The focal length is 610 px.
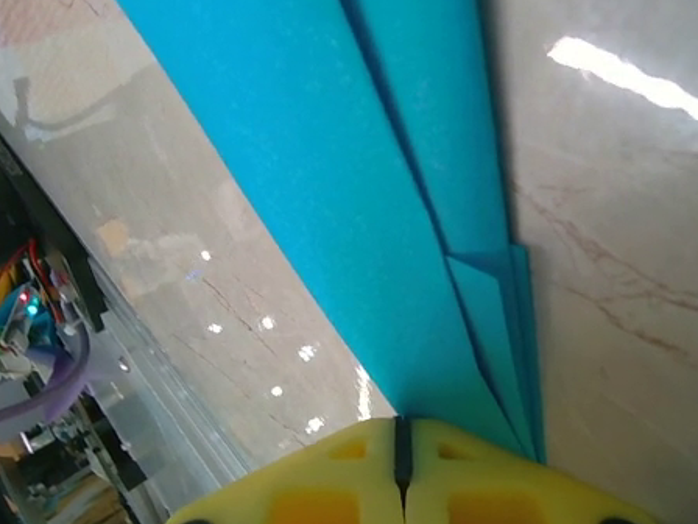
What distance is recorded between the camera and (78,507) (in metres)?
3.367

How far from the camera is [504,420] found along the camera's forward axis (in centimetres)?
7.3

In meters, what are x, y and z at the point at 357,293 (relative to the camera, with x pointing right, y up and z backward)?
(0.001, -0.004, -0.083)

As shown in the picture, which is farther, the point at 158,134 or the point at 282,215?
the point at 158,134

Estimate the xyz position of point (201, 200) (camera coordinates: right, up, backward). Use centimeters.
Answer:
(-3.1, 1.3, -13.1)

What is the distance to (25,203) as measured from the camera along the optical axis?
34.8 cm

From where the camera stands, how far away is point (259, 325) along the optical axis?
140 mm

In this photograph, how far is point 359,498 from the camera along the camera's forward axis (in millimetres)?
70

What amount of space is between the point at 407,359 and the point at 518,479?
0.020 meters

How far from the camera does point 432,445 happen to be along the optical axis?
3.16 inches

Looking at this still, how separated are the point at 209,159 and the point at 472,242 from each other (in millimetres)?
69

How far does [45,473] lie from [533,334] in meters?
3.802

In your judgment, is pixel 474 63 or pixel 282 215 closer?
pixel 474 63

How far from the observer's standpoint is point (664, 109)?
0.133 ft

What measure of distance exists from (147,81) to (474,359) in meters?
0.091

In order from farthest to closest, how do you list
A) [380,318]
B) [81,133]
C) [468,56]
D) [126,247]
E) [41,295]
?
1. [41,295]
2. [126,247]
3. [81,133]
4. [380,318]
5. [468,56]

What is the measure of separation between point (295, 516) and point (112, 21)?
10.1 cm

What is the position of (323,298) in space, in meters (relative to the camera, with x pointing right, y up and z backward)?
(-0.004, -0.005, -0.091)

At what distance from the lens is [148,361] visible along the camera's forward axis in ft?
1.022

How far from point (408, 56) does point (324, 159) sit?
2.0cm

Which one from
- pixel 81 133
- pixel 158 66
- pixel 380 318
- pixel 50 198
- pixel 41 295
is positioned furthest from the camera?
pixel 41 295

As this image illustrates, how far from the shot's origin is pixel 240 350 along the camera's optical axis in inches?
6.43

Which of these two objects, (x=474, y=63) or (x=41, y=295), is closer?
(x=474, y=63)
